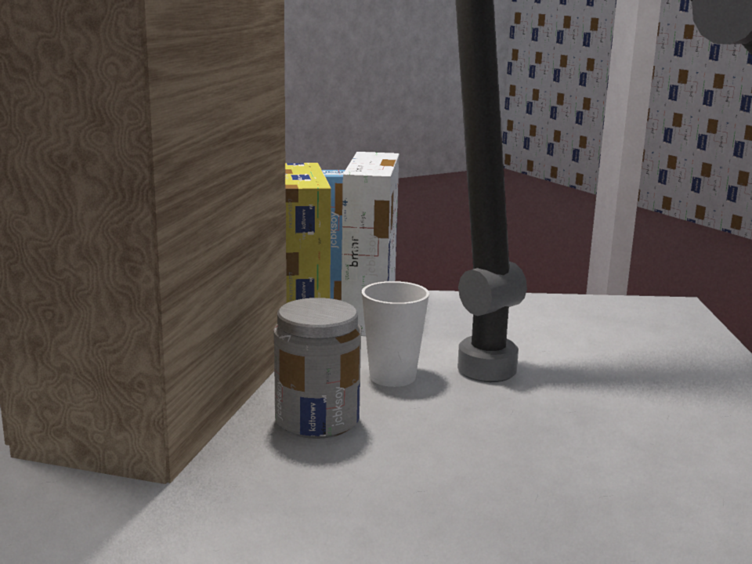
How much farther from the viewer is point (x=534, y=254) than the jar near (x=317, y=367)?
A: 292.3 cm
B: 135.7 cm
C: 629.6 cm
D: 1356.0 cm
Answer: A: 292.3 cm
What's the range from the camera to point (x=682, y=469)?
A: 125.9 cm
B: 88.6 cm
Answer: B: 88.6 cm
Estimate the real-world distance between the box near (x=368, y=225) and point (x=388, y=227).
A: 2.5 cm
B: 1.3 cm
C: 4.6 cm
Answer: A: 2.5 cm
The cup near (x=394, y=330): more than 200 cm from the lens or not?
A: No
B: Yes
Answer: A: No
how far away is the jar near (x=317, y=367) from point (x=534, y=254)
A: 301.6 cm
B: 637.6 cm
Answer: A: 301.6 cm
